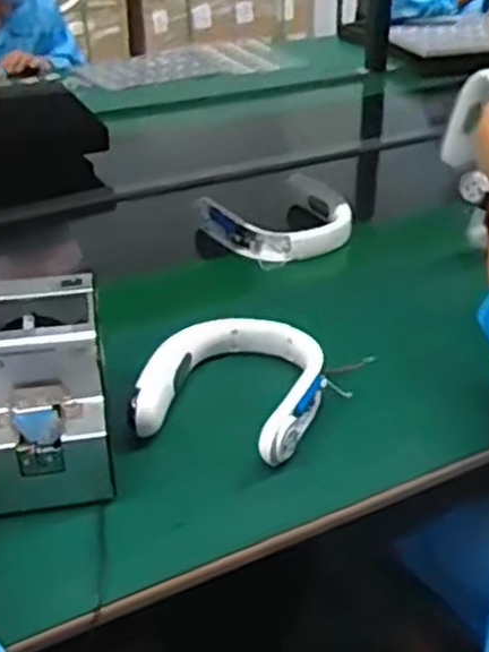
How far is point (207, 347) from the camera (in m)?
0.833
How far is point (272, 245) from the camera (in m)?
1.203
